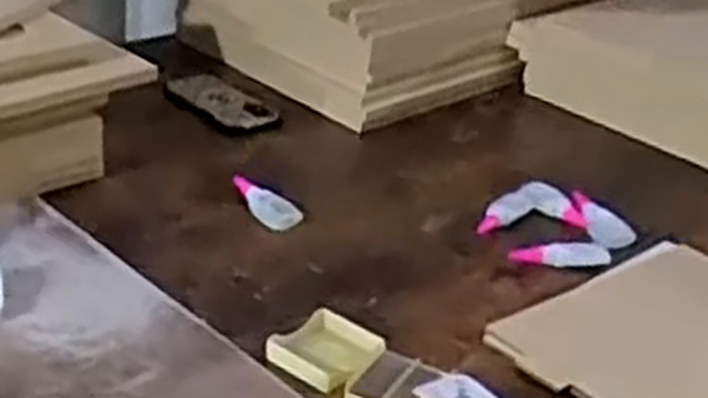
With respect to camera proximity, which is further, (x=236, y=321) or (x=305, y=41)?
(x=305, y=41)

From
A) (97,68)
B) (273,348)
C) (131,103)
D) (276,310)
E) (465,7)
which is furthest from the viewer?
(465,7)

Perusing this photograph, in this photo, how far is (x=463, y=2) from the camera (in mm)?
1463

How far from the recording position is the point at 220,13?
58.87 inches

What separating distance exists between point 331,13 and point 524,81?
0.325 meters

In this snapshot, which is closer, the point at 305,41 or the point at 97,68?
the point at 97,68

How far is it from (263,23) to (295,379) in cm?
58.7

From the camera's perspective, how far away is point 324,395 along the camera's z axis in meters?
0.921

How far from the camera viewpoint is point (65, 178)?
1228 mm

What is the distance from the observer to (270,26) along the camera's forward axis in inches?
54.38

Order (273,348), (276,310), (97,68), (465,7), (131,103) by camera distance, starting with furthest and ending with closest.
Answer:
(465,7)
(131,103)
(97,68)
(276,310)
(273,348)

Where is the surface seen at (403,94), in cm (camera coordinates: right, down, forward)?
(6.3, -13.3, 143.4)

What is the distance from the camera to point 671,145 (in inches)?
59.26

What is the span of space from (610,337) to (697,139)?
1.614ft

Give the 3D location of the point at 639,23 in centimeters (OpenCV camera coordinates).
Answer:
(37.5, -23.2, 151.8)

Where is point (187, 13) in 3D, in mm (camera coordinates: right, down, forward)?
(-235, -263, 1580)

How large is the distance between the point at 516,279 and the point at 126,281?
0.383 m

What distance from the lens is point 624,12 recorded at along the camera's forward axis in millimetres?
1509

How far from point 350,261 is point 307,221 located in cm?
7.4

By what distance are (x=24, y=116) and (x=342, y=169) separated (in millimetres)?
392

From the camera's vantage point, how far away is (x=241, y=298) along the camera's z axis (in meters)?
1.052

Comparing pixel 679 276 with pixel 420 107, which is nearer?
pixel 679 276

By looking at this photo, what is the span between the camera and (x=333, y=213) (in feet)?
4.102
